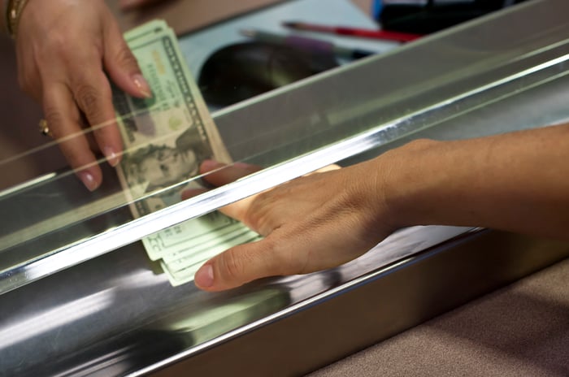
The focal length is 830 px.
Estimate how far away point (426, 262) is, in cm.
44.3
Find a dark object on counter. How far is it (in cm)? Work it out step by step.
Location: (258, 69)
Endpoints: (197, 82), (332, 54)
Size in pixels = √((332 - 197)² + (82 - 54)²) = 138 px
True size ≈ 9.8 cm
Depth = focal length × true size / size in pixels = 830 × 9.8 / 138 = 58.9 cm
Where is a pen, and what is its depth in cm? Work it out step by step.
Location: (354, 31)
Endpoints: (283, 24), (419, 37)
Size in pixels = √((419 - 283)² + (37 - 24)²) = 137 px
True size ≈ 10.7 cm
Depth = focal length × true size / size in pixels = 830 × 10.7 / 137 = 64.8 cm
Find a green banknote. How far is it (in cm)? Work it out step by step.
Location: (171, 154)
Endpoints: (147, 23), (191, 279)
Size in pixels = √((191 - 147)² + (279 - 23)²) = 260 px
True size ≈ 14.9 cm
Depth = focal length × true size / size in pixels = 830 × 14.9 / 260 = 47.6 cm
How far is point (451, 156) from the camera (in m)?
0.413
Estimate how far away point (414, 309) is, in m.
0.462
